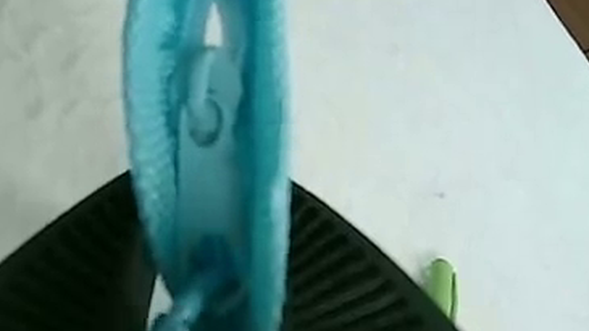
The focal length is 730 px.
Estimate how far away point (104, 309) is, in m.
0.10
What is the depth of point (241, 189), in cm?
11.1
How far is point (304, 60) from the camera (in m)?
0.38
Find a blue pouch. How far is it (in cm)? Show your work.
Position in the image: (205, 105)
Edge pixels: (126, 114), (288, 114)
Apparent size = 288 - 126 = 162 px
True size ≈ 2.4 cm
Distance from the camera = focal length * true size / apparent size = 730 * 2.4 / 162 = 10.8 cm
